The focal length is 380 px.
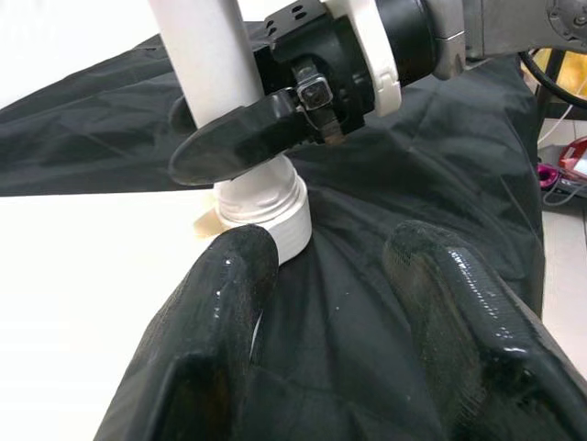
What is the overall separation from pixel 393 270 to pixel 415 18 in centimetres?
11.5

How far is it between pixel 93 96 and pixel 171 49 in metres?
0.299

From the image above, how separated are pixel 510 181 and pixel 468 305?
0.716 ft

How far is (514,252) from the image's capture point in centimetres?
20.9

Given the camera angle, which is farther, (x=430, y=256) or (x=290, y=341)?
(x=290, y=341)

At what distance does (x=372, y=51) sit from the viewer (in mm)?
142

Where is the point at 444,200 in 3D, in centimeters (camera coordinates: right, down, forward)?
(9.4, -1.2, 23.6)

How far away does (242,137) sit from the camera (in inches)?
5.74

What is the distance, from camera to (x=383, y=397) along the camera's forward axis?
0.518 feet

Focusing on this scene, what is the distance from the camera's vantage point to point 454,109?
291mm

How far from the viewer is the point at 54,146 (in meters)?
0.333

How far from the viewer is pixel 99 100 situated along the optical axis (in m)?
0.373

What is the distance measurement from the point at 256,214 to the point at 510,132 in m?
0.208

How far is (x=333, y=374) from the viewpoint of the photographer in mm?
166

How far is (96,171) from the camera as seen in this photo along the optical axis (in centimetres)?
29.7

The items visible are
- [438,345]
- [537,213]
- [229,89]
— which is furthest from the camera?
[537,213]

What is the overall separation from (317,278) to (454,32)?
13.4cm

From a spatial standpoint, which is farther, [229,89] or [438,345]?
[229,89]

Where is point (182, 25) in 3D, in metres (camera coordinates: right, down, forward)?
(-0.043, -0.072, 0.136)

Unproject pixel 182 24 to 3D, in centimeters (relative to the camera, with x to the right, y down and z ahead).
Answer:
(-4.3, -7.2, 13.6)

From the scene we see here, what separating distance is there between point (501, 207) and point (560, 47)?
0.107 m

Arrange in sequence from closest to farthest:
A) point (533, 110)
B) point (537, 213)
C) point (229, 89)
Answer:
point (229, 89), point (537, 213), point (533, 110)

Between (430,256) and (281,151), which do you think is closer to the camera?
(430,256)
